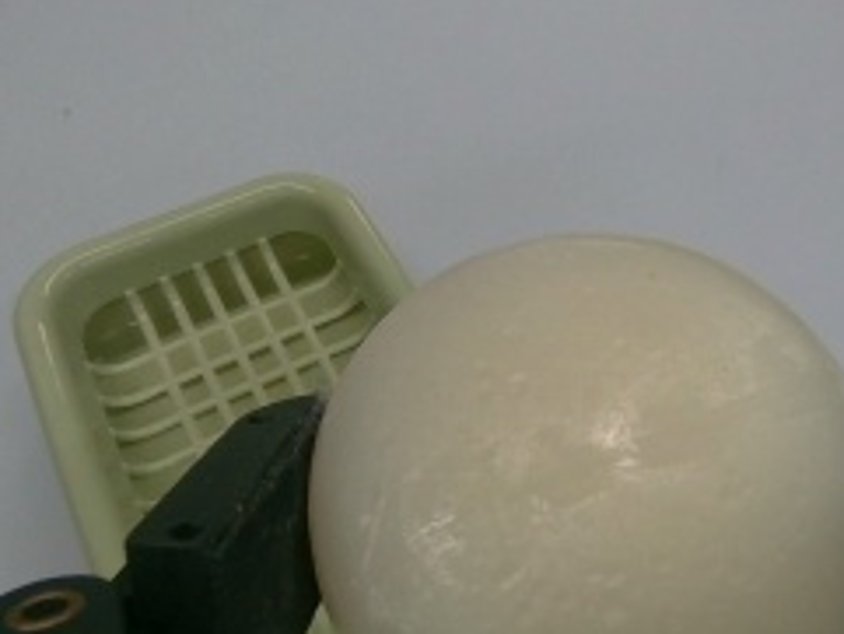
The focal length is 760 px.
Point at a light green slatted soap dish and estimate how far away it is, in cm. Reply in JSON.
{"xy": [197, 317], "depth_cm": 20.0}
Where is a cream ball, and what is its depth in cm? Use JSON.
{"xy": [600, 509], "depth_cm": 7.1}
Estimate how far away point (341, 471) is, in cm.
7.9
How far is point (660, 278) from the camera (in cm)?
8.2
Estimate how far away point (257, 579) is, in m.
0.074
